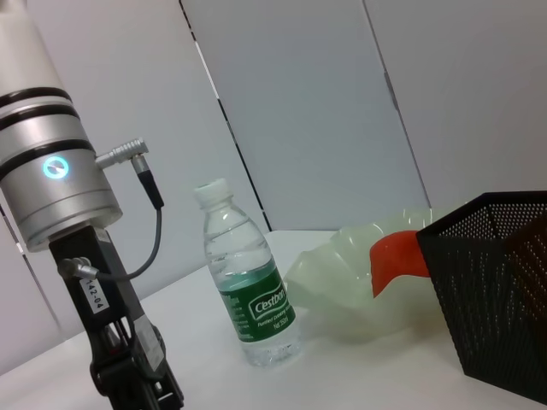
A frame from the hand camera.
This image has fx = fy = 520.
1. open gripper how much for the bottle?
about 5.9 cm
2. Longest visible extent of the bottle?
about 17.6 cm
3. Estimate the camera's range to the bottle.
about 46.5 cm
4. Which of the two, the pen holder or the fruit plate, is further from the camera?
the fruit plate
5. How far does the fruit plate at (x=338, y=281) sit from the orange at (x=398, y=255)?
about 11.9 cm
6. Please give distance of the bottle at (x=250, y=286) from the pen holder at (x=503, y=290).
about 22.7 cm
